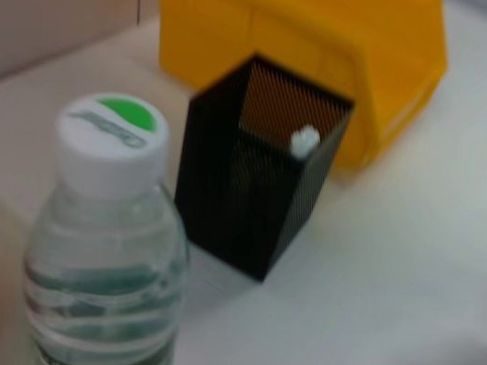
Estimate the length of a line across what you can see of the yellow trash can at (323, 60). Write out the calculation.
Actual size ~ 24.1 cm
Edge pixels: (160, 60), (446, 60)
Size in pixels = 446 - 160 = 286 px
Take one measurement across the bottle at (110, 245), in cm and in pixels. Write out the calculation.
Actual size ~ 5.5 cm
Edge pixels: (29, 245), (185, 245)
Size in pixels = 185 - 29 = 156 px
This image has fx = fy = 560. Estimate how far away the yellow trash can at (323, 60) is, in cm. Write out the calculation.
Depth = focal length * actual size / size in pixels = 560 * 24.1 / 286 = 47.2 cm
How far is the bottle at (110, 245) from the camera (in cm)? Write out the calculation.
Depth = focal length * actual size / size in pixels = 560 * 5.5 / 156 = 19.7 cm
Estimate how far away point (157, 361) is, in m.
0.230
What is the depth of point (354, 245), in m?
0.391
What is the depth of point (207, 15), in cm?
42.3
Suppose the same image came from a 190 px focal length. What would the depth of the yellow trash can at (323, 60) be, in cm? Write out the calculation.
Depth = focal length * actual size / size in pixels = 190 * 24.1 / 286 = 16.0 cm
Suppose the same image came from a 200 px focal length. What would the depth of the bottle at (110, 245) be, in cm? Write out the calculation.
Depth = focal length * actual size / size in pixels = 200 * 5.5 / 156 = 7.1 cm
